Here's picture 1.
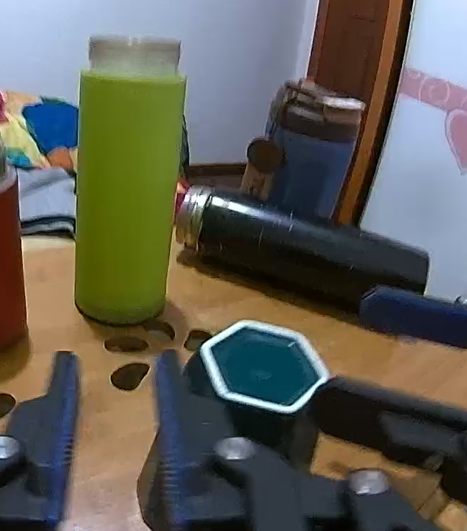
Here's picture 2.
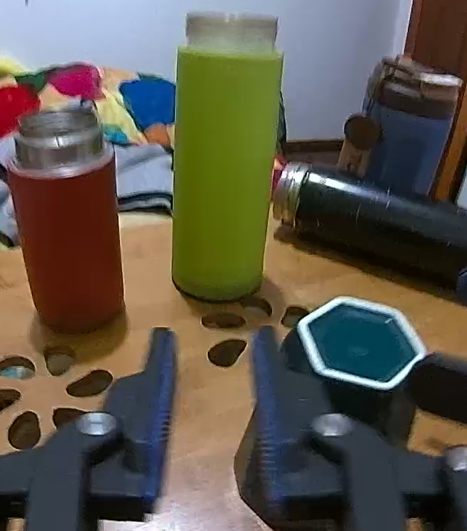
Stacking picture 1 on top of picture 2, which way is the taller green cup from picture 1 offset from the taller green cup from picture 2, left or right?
left
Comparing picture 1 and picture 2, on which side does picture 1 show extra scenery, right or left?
right
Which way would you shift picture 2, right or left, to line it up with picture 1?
left
